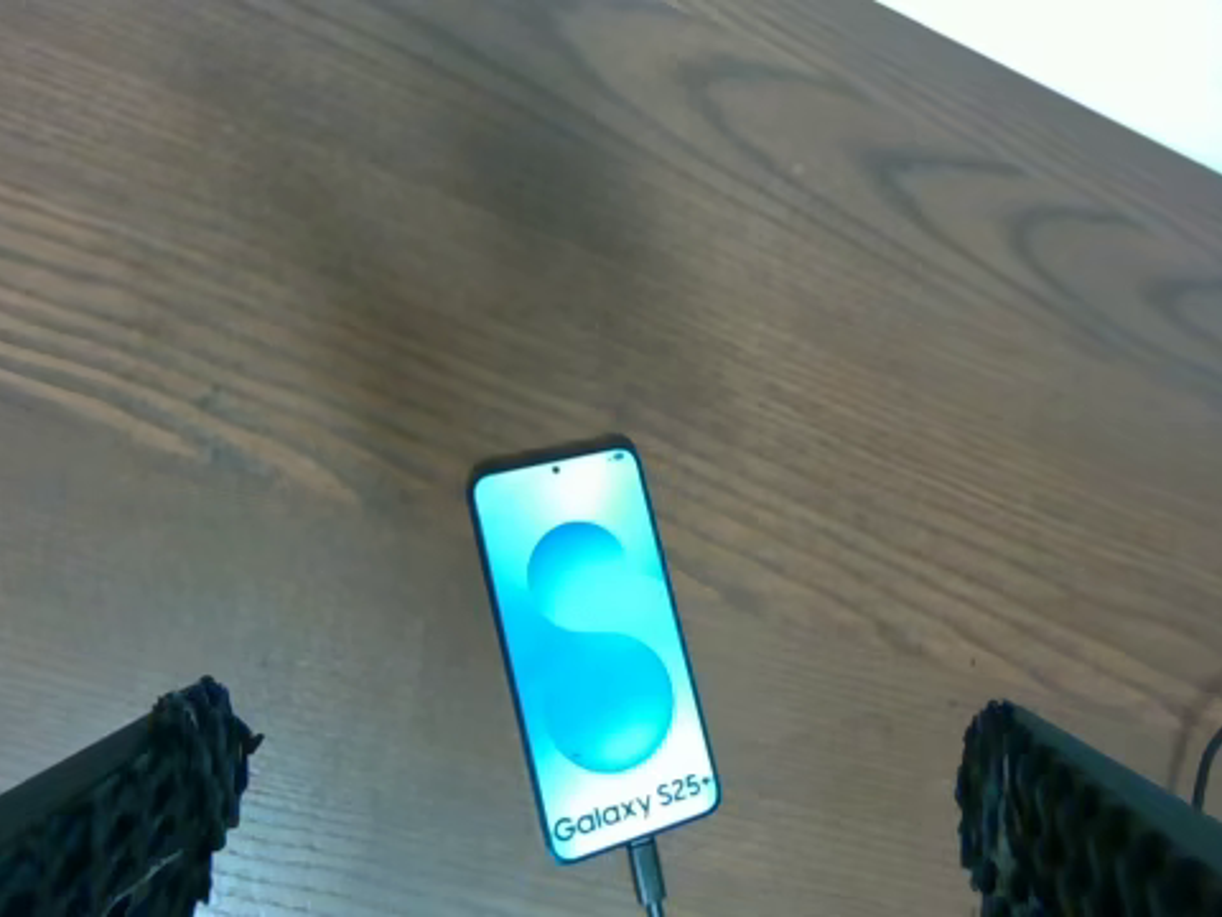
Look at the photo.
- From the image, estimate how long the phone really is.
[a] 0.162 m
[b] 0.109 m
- a
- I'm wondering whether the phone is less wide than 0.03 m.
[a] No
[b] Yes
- a
